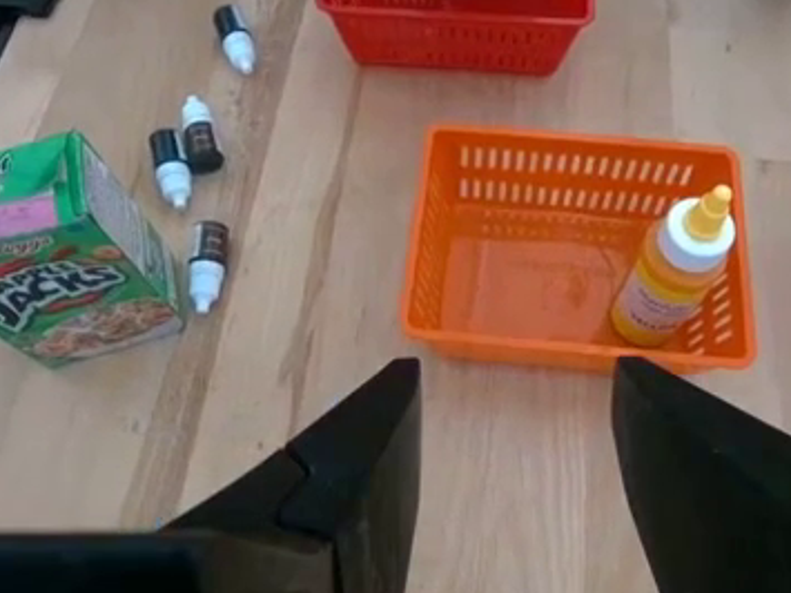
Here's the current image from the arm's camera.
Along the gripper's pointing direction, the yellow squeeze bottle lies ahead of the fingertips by 17.5 cm.
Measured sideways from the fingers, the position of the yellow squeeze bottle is 8.2 cm right.
